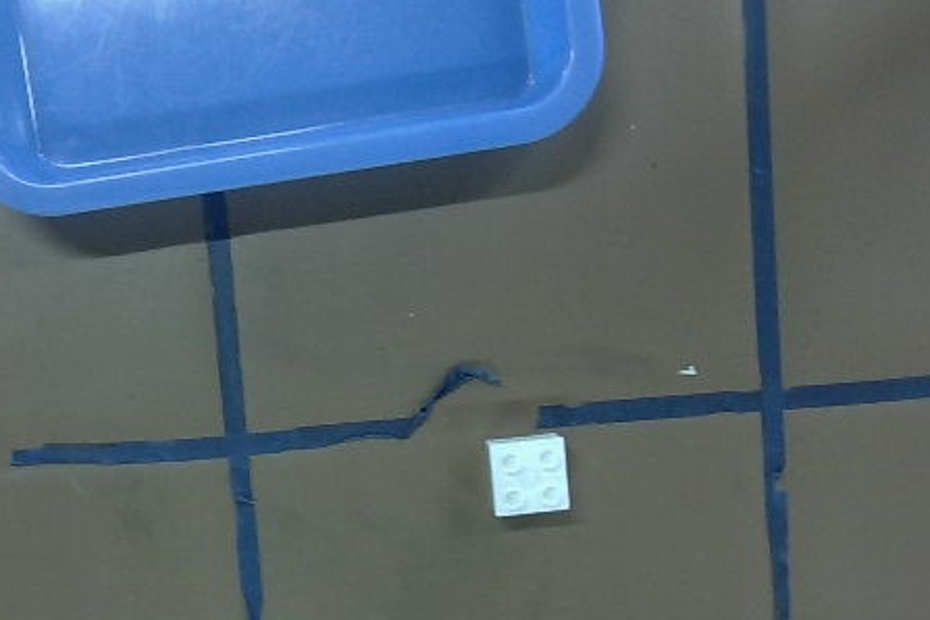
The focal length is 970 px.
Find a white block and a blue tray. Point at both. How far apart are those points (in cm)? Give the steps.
White block: at (527, 465), depth ≈ 41.6 cm
Blue tray: at (115, 80), depth ≈ 42.1 cm
Offset across the image ≈ 24.5 cm
Depth offset = 42.1 - 41.6 = 0.5 cm
Total distance = √(offset across the image² + depth offset²) = √(24.5² + 0.5²) = 24.5 cm
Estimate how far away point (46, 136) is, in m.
0.42
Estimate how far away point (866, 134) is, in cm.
42.1
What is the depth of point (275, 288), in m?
0.43
